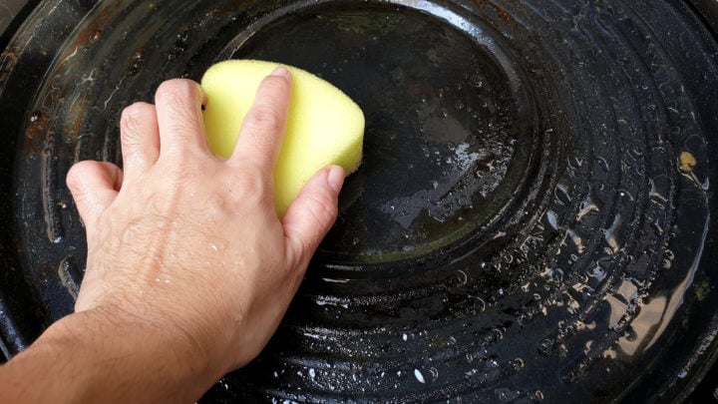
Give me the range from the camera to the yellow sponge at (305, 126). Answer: 0.412 meters
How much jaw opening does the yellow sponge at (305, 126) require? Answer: 0.073 meters
